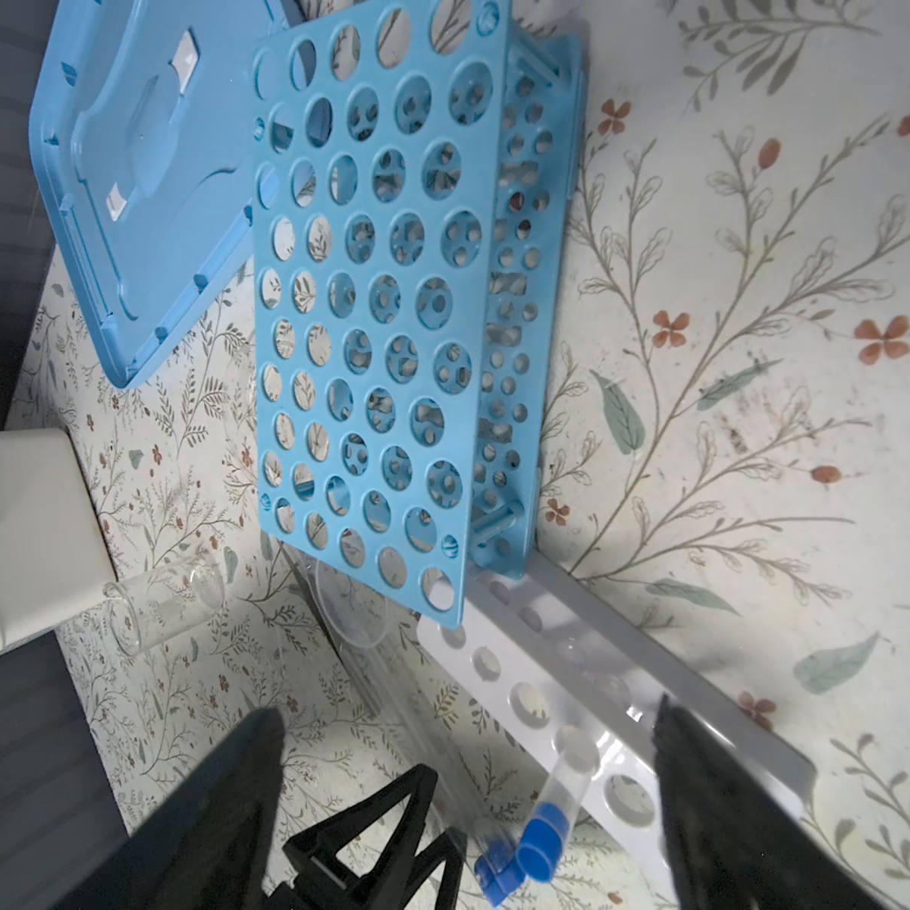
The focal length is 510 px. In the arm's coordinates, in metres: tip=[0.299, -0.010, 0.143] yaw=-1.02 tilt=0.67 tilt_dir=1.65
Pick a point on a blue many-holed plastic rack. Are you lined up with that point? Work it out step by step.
Blue many-holed plastic rack: pixel (416, 172)
Where the gripper would land if it went straight down: (660, 524)
Error right in the image ~ -0.072 m
Error up in the image ~ 0.120 m
Image right, in the arm's axes = (cos(yaw), sin(yaw)) = (cos(-1.02), sin(-1.02)) = (0.523, -0.852)
Image up, in the arm's axes = (-sin(yaw), cos(yaw)) = (0.852, 0.523)
Move = error right * image right + error up * image up = -0.072 * (0.523, -0.852) + 0.120 * (0.852, 0.523) = (0.065, 0.124) m
Target = tip + move = (0.299, -0.010) + (0.065, 0.124) = (0.364, 0.114) m
Length of the move = sqrt(0.065**2 + 0.124**2) = 0.140 m
Lined up (within 0.02 m)? 0.140 >= 0.02, so no
